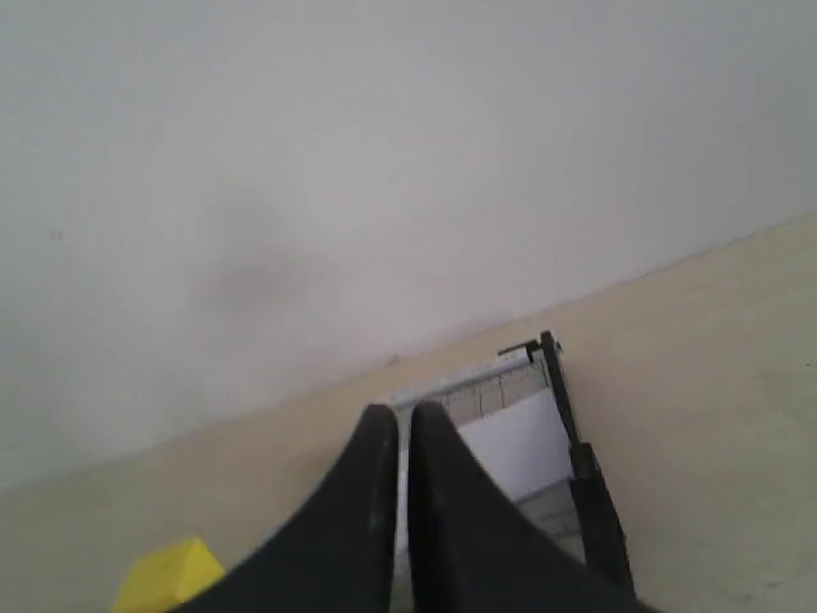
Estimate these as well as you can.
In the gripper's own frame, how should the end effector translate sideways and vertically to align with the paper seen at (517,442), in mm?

89 mm to the right / 213 mm down

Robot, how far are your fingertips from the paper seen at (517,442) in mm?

384 mm

